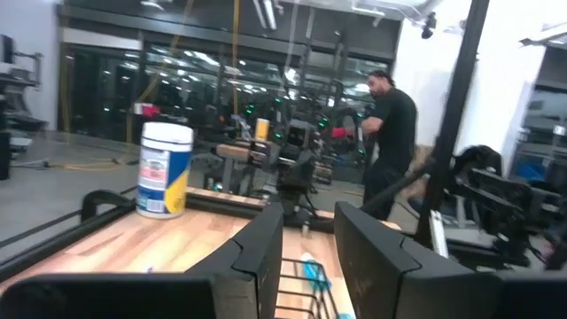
Q: The surface at (123, 138) is how far from the camera?
A: Approximately 15.6 feet.
Q: I want to know how far the surface at (142, 42) is from the surface at (111, 252).
A: Approximately 16.4 feet.
Q: Between the surface at (174, 114) and the surface at (111, 252), which is at greater depth?
A: The surface at (174, 114).
Q: does the surface at (539, 23) sit closer to the lens than the surface at (169, 95) does
A: Yes.
Q: From the surface at (174, 114), how far is the surface at (539, 23)?
A: Approximately 16.0 feet.
Q: Distance of the surface at (123, 138) relative to the surface at (510, 146)?
A: Approximately 19.5 feet.
Q: How far from the camera would you say the surface at (142, 42) is?
A: Approximately 15.0 feet.
